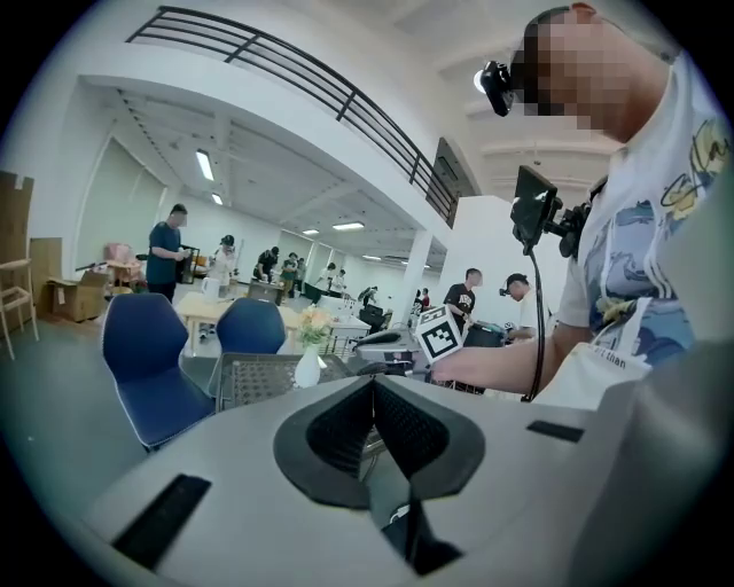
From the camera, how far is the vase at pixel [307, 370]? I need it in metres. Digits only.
0.66
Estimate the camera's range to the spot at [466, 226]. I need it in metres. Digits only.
3.30
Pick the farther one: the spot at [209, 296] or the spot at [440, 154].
spot at [440, 154]
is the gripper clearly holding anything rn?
No, I can't make out any object clearly held between the black jaws.
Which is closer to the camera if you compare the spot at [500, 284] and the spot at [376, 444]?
spot at [376, 444]
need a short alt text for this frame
Fisheye view from a gripper in a bright, white-walled hall where people work at tables beneath a railed balcony.
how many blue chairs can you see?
There are two blue chairs.
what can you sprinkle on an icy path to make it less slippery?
Salt, sand or grit
